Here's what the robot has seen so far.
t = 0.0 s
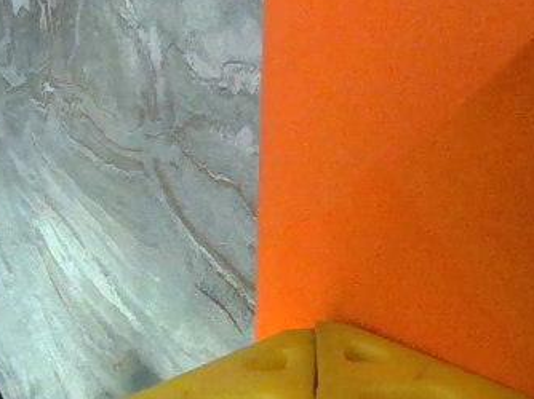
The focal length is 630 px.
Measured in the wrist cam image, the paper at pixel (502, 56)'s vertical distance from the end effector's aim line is 5 cm up.
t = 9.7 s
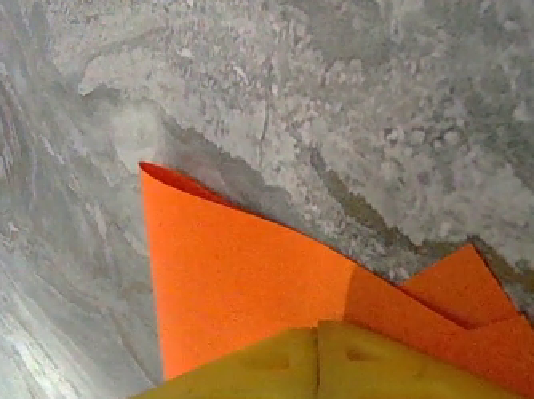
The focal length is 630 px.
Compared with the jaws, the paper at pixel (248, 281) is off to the left.
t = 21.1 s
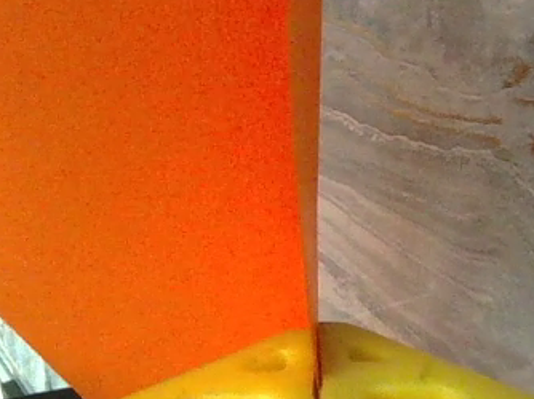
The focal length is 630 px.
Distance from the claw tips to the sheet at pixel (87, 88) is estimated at 5 cm.
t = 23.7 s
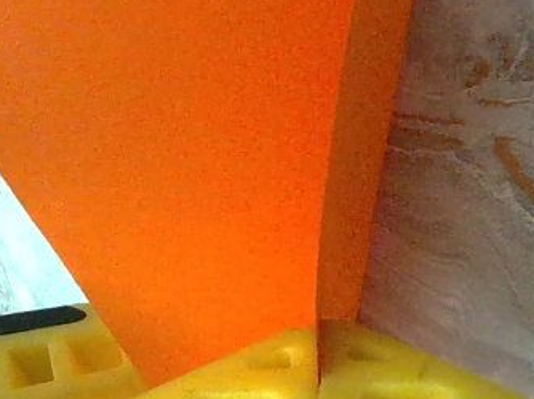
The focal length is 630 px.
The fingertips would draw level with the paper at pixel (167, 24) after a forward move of 3 cm.
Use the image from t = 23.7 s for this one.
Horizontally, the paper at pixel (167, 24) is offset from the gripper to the left.
